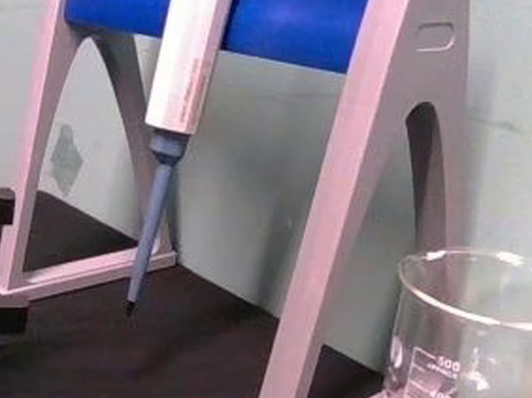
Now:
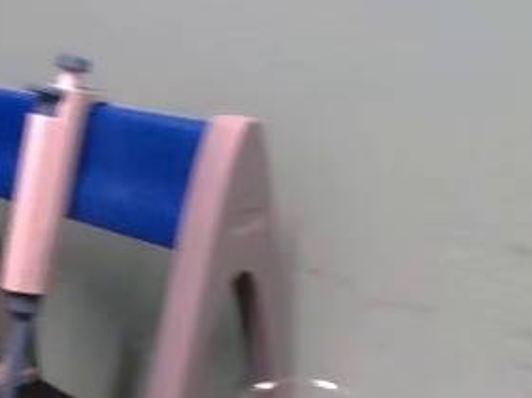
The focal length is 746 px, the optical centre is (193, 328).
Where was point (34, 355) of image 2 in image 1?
[176, 235]
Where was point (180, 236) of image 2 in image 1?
[354, 56]
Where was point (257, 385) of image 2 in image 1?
[427, 255]
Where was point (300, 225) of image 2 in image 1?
[495, 68]
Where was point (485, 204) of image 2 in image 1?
out of view
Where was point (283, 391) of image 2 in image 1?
[458, 266]
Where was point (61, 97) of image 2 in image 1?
out of view
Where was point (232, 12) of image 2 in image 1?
out of view
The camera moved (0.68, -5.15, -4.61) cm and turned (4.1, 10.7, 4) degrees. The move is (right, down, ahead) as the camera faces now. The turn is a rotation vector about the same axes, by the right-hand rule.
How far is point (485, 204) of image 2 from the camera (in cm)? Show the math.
In image 1: out of view, so can't triangulate
Estimated depth ≈ 38.4 cm
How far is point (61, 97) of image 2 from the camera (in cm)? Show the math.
In image 1: out of view, so can't triangulate
Estimated depth ≈ 40.4 cm
